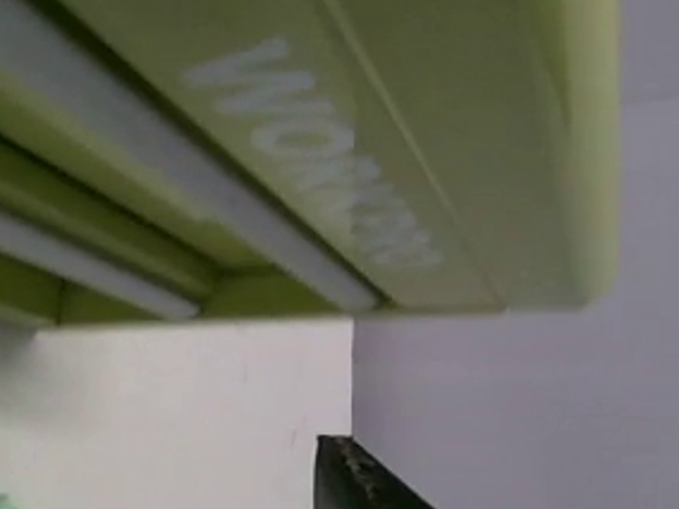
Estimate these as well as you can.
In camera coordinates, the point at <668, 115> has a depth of 890mm.
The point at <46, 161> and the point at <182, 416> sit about 291mm from each other.
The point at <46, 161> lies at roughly 218mm from the camera.
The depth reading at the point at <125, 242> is 263mm.
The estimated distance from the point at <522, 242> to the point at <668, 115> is 709mm.
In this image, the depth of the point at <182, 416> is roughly 488mm.
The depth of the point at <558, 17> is 130mm.
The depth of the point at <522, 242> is 233mm.
